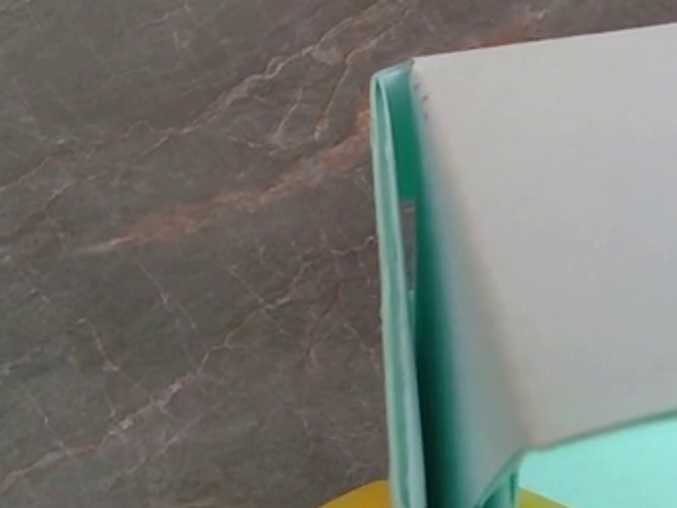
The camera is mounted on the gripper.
[request] What's the camera depth reading for the spot at pixel (38, 164)?
[reply] ~25.3 cm
[request] Work out how far the spot at pixel (217, 266) is from the camera's viewpoint.
[reply] ~24.5 cm
[request] the depth at the spot at pixel (227, 83)?
[reply] ~26.7 cm
[request] the depth at the spot at pixel (248, 503)?
[reply] ~22.2 cm
[request] Where along the depth axis is the spot at pixel (646, 227), counting from the camera?
[reply] ~6.6 cm
